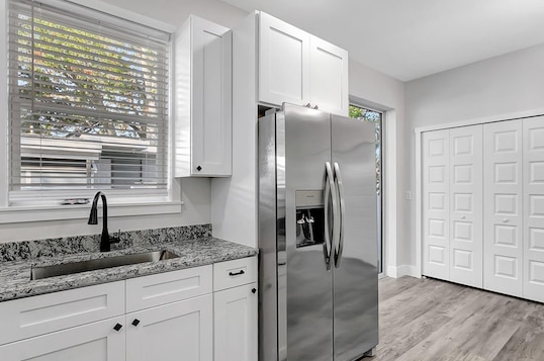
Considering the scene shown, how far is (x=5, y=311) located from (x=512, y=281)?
14.9 ft

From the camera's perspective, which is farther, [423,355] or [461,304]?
[461,304]

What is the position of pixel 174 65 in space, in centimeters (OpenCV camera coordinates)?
(-72, -86, 235)

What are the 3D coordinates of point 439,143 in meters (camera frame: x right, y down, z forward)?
(2.25, -0.50, 4.28)

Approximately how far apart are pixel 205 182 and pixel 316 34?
1.95 meters

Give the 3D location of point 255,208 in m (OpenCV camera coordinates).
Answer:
(-0.11, 0.18, 2.07)

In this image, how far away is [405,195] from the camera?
4600 millimetres

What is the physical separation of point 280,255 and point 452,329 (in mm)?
2060

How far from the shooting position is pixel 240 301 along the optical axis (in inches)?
78.4

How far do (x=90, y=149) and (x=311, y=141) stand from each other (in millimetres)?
1444

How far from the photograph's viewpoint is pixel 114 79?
217cm

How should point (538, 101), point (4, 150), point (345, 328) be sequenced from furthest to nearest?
1. point (538, 101)
2. point (345, 328)
3. point (4, 150)

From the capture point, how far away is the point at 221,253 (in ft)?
6.34

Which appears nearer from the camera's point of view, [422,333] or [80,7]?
[80,7]

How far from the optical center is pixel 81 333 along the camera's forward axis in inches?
56.6

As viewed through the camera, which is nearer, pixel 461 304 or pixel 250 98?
pixel 250 98

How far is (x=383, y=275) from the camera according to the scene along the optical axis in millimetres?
4537

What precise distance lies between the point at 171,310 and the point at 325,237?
3.40 ft

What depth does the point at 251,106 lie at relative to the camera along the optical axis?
2095 mm

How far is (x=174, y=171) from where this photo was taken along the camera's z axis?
2.35 metres

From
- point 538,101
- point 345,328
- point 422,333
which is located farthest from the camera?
point 538,101

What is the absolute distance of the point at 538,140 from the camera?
11.3ft

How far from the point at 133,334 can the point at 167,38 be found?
6.54 ft
